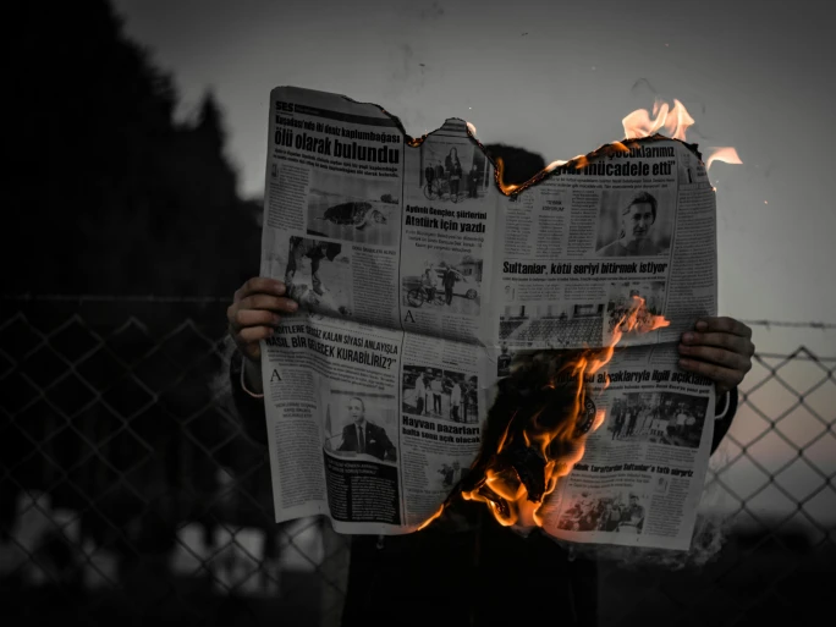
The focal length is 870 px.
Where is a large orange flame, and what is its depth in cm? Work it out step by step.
Location: (546, 433)
Edge pixels: (419, 528), (644, 303)
Size in pixels = √((644 - 419)² + (528 - 303)²) = 318 px
Physical size ≈ 39.0 cm
Depth = focal length · physical size / size in pixels = 870 · 39.0 / 318 = 106.7 cm
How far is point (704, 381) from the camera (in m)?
1.085
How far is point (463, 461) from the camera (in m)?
1.064
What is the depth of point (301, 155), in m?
1.027
